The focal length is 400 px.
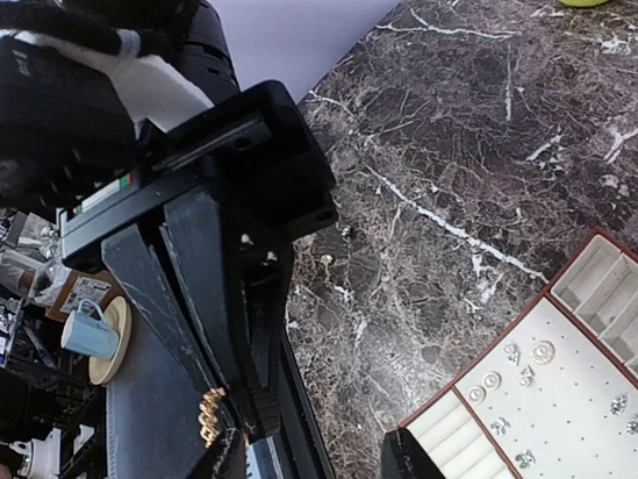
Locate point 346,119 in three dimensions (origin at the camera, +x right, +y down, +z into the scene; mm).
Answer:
(39, -165, 531)

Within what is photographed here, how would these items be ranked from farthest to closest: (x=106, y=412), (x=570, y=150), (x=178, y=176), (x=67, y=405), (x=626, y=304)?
(x=67, y=405) > (x=106, y=412) > (x=570, y=150) > (x=626, y=304) > (x=178, y=176)

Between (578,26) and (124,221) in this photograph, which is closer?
(124,221)

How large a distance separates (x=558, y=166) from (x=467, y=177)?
8.8 cm

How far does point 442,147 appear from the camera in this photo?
15.39 inches

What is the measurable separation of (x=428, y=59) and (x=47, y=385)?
3664 millimetres

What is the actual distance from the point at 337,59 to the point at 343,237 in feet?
1.282

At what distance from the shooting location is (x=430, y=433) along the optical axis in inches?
9.90

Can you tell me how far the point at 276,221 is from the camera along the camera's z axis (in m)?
0.154

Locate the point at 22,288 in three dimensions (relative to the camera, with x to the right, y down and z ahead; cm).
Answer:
(-106.7, 17.5, 115.4)

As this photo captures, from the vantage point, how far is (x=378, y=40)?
57.2cm

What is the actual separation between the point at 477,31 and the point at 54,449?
1184 mm

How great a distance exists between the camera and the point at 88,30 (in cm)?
6.9

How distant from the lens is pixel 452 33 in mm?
457

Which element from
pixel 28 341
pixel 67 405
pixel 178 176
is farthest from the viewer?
pixel 28 341

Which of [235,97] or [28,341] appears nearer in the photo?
[235,97]

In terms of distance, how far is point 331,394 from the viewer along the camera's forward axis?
1.150 feet

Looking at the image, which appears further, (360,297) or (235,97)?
(360,297)

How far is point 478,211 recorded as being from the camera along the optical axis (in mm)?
330

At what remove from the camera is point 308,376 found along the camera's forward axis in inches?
14.94

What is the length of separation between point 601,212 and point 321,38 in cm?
54.2

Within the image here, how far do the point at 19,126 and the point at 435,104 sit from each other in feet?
1.429

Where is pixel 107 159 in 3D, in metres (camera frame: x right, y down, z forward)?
(-0.048, -0.018, 0.080)
